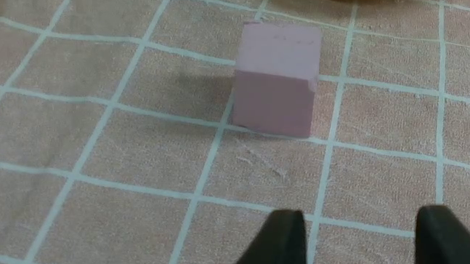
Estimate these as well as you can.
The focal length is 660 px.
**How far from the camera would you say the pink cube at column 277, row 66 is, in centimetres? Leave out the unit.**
27.0

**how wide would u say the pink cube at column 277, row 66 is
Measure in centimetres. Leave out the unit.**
3.3

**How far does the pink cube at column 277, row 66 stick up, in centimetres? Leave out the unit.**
3.5

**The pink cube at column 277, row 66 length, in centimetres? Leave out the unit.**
4.8

